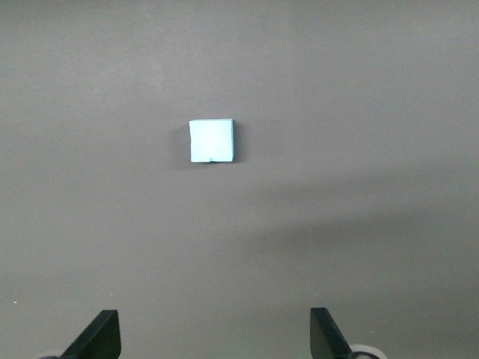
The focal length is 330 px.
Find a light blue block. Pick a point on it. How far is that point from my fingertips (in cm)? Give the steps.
Where the fingertips would meet: at (216, 330), depth ~ 16.4 cm
Light blue block: at (212, 135), depth ~ 48.2 cm
Ahead = object depth - fingertip depth = 48.2 - 16.4 = 31.8 cm
Right of the fingertips ~ -2.5 cm
Down from the fingertips ~ -16.6 cm
Straight-line distance = sqrt(ahead**2 + right**2 + down**2) = sqrt(31.8**2 + (-2.5)**2 + (-16.6)**2) = 36.0 cm
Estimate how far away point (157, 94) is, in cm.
52.0
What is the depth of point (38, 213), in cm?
57.4
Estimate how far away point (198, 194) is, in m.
0.563
